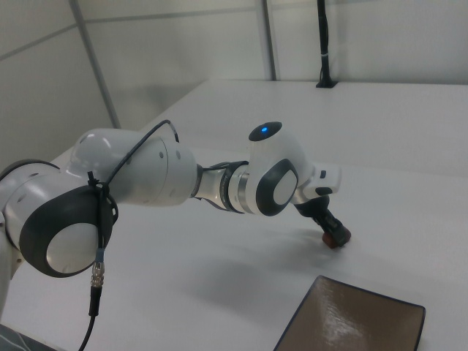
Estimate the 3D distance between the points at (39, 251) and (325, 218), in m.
0.611
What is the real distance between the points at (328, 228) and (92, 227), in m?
0.589
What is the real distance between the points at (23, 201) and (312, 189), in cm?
53.6
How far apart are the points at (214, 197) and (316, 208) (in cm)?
22.0
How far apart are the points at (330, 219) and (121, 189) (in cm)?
50.2
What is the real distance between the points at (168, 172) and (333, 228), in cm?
44.1
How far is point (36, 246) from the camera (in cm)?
50.5
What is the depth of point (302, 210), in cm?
94.2
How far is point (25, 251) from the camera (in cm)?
51.8
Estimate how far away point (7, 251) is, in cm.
54.9
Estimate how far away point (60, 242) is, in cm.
50.8
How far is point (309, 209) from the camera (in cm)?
93.1
